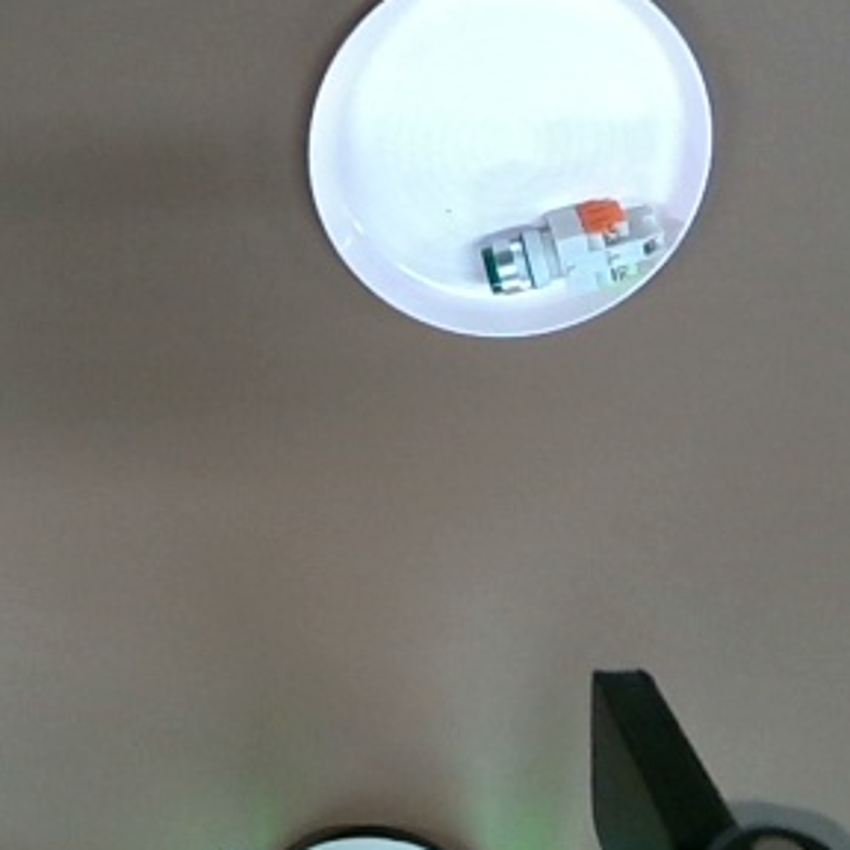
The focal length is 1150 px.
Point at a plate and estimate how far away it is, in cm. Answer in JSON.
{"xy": [512, 90], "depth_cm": 52.9}
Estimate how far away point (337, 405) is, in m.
0.605
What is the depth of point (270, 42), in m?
0.530
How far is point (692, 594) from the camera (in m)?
0.644
